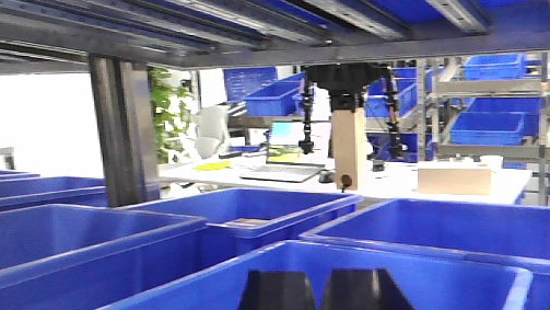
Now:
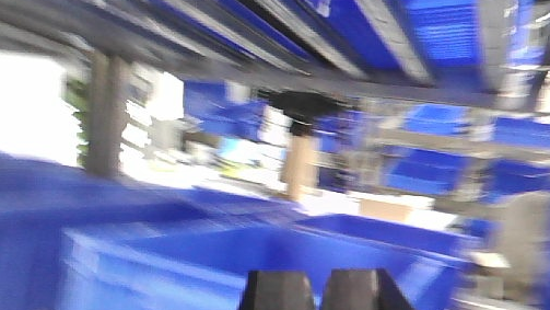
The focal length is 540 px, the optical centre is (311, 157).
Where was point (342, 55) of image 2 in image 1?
[365, 14]
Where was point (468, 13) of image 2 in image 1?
out of view
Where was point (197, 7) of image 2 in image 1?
out of view
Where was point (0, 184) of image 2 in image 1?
[5, 225]
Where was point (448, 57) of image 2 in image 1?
out of view
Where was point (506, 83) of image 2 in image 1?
out of view
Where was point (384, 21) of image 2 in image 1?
out of view
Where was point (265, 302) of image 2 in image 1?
on the gripper
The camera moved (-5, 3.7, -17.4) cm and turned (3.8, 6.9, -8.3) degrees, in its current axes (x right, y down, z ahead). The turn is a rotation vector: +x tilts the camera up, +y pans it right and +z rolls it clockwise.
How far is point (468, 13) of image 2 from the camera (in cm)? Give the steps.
In image 1: out of view, so can't triangulate
Estimated depth ~ 78.8 cm
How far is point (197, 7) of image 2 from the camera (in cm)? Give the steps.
In image 1: out of view, so can't triangulate
Estimated depth ~ 82.5 cm
